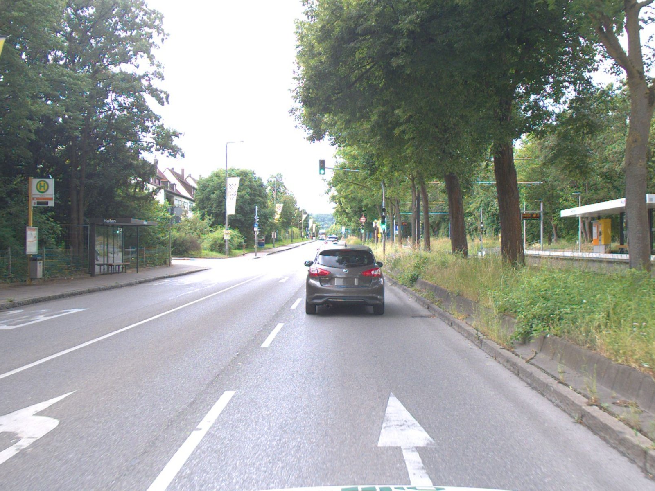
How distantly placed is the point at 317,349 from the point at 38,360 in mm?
3782

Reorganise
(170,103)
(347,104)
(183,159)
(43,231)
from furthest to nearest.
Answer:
(183,159), (170,103), (43,231), (347,104)

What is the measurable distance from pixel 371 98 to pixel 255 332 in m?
6.56

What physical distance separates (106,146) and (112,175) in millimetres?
1821

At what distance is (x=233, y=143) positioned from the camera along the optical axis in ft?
219

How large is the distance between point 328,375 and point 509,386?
6.88 feet

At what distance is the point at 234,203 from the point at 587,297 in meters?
58.8

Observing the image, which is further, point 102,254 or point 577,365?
point 102,254

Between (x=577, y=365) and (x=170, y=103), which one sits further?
(x=170, y=103)

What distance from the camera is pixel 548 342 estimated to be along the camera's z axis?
835cm

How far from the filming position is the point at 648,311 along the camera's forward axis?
7601 mm

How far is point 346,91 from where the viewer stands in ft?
57.1

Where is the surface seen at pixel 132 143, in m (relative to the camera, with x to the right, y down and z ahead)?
(-9.04, -4.50, 31.12)

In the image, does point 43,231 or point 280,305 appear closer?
point 280,305

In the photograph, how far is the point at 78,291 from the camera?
21564 millimetres

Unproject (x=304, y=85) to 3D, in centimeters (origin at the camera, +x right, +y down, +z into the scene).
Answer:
(-52, -349, 1512)

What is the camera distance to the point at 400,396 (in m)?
6.82

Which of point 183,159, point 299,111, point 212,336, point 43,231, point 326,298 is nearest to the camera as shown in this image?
point 212,336

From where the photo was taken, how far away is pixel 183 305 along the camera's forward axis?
55.4 feet

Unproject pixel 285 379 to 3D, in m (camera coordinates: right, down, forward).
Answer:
(-0.49, 1.48, 7.64)

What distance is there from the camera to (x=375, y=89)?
15461 millimetres

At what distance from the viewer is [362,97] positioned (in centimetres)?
1872

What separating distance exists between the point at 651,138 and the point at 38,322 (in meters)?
35.9
